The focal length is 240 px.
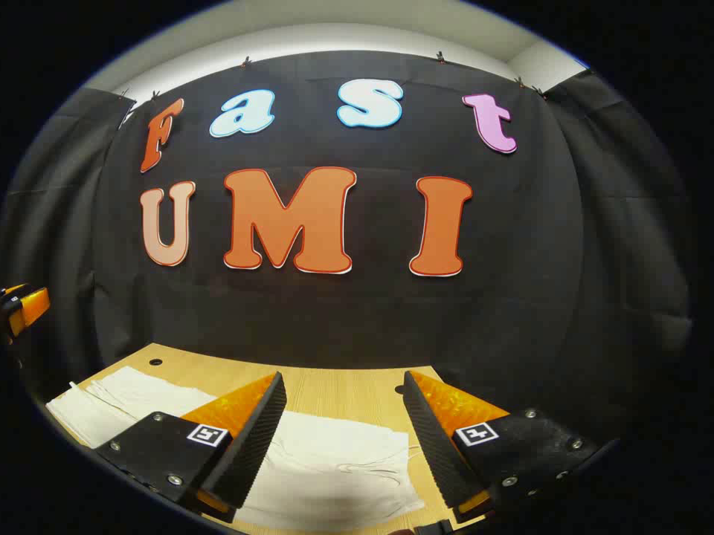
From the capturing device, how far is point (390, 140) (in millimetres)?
502

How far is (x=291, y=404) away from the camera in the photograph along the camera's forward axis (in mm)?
479

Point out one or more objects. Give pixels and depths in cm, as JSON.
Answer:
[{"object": "table", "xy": [341, 386], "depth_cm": 59.1}]

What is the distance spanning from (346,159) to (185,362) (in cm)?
83.7

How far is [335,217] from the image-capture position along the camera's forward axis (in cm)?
54.5

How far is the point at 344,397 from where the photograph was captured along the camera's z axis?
536mm

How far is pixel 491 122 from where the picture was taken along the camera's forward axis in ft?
1.612

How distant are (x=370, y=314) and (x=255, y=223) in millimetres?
399

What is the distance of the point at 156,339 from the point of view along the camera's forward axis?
579mm

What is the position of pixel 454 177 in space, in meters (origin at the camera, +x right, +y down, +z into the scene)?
(0.254, -0.263, 0.540)

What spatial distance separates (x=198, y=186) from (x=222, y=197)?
88 millimetres

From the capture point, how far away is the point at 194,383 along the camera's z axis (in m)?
0.472

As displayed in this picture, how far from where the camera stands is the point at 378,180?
0.531 m

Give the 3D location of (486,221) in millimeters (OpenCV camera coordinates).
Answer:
(359, -144, 576)

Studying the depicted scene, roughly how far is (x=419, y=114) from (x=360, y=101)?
0.158 meters
